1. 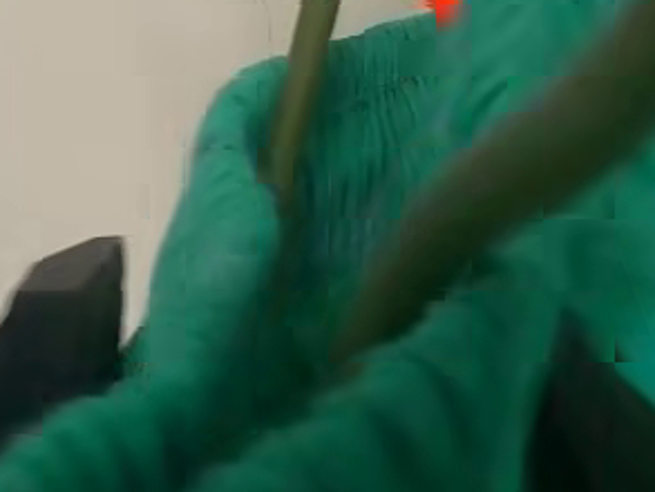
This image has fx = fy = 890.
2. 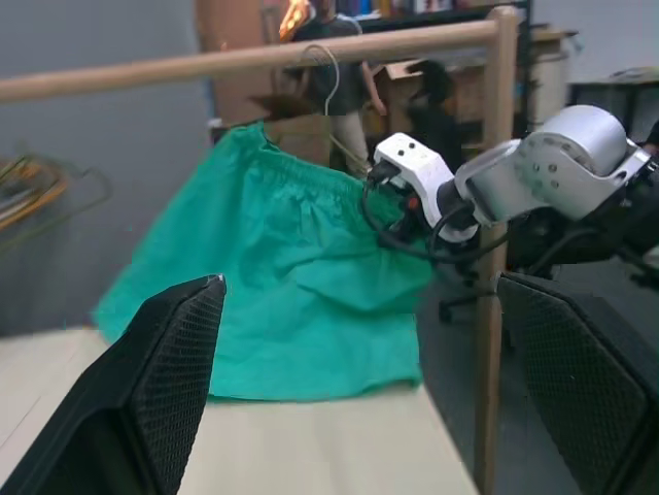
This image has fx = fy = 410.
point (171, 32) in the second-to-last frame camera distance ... 29.4cm
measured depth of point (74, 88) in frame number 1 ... 31.0cm
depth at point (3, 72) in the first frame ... 32.7cm
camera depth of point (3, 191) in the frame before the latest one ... 31.9cm
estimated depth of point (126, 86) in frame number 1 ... 29.9cm
